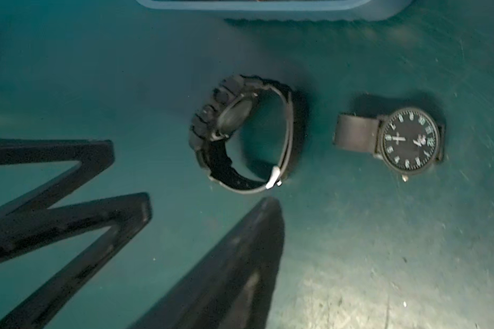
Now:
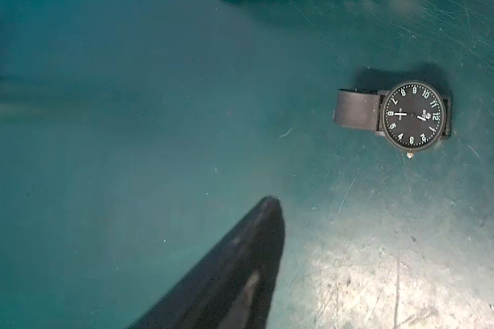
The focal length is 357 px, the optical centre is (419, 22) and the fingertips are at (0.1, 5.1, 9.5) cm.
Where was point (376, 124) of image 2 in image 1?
[374, 147]
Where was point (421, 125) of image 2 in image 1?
[416, 150]
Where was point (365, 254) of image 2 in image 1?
[357, 274]
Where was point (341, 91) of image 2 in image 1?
[341, 115]
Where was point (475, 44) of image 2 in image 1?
[468, 75]
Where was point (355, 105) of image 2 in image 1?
[354, 128]
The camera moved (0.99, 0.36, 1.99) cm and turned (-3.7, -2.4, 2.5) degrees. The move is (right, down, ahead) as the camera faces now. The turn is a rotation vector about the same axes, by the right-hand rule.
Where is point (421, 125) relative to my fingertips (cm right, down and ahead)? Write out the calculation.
In image 1: (416, 150)
Lens distortion: small
Corrected for the turn = (416, 150) rotated by (3.7, 2.4, -2.5) degrees = (436, 124)
Disparity in x = 436 - 421 = 15 px
Pixels from centre = 436 - 419 = 17 px
Depth = (focal length * move right - pixels from centre * move ahead) / disparity = (357 * 0.99 - 17 * 1.99) / 15 = (353.43 - 33.83) / 15 = 319.6 / 15 = 21.3 cm
Right of the camera: about 0.1 cm
Down from the camera: about 5.7 cm
Offset = (right, down, depth) - fingertips = (0.1, 5.7, 21.3) - (0.1, 5.1, 9.5) = (0.0, 0.6, 11.8) cm
Between the fingers? no
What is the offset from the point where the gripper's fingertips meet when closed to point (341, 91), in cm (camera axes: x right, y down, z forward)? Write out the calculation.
In image 1: (341, 115)
Lens distortion: small
Corrected for the turn = (341, 115) rotated by (3.7, 2.4, -2.5) degrees = (361, 93)
Disparity in x = 361 - 341 = 20 px
Pixels from centre = 361 - 419 = -58 px
Depth = (focal length * move right - pixels from centre * move ahead) / disparity = (357 * 0.99 - (-58) * 1.99) / 20 = (353.43 - (-115.42)) / 20 = 468.85 / 20 = 23.4 cm
Right of the camera: about -5.1 cm
Down from the camera: about 4.2 cm
Offset = (right, down, depth) - fingertips = (-5.1, 4.2, 23.4) - (0.1, 5.1, 9.5) = (-5.2, -0.9, 13.9) cm
Between the fingers? no
